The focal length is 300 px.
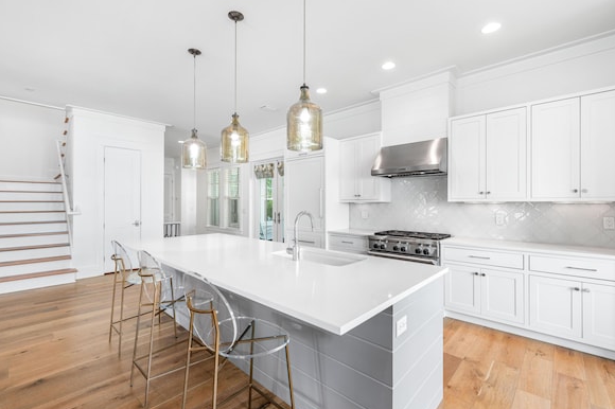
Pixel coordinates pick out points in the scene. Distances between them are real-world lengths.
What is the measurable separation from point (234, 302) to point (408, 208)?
9.10ft

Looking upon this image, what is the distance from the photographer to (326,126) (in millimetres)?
5174

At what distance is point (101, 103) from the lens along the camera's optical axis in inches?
181

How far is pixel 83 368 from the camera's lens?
2277 millimetres

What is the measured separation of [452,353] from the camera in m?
2.56

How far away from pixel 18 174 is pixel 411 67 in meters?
7.38

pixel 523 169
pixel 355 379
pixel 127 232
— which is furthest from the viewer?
pixel 127 232

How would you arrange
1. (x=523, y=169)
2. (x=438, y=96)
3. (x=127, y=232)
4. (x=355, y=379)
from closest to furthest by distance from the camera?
1. (x=355, y=379)
2. (x=523, y=169)
3. (x=438, y=96)
4. (x=127, y=232)

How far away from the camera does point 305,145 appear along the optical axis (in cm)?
197

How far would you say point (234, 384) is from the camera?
6.79 ft

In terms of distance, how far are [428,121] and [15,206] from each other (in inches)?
265

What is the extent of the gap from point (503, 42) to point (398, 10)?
1.24 meters

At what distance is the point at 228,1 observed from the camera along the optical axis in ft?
7.54

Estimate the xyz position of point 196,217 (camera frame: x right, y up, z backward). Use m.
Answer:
(-3.18, -0.38, -8.54)

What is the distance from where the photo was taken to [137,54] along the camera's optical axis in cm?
306

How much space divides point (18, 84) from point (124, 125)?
1.60m

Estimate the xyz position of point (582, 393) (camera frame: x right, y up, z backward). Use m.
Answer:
(1.83, -1.26, -2.02)

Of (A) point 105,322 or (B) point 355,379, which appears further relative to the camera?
(A) point 105,322

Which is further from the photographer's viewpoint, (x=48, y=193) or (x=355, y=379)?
(x=48, y=193)

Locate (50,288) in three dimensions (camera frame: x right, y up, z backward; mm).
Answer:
(-3738, -1223, -4296)

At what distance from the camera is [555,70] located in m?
3.08

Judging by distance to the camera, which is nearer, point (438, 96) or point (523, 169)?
point (523, 169)

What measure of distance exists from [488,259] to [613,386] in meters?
1.18
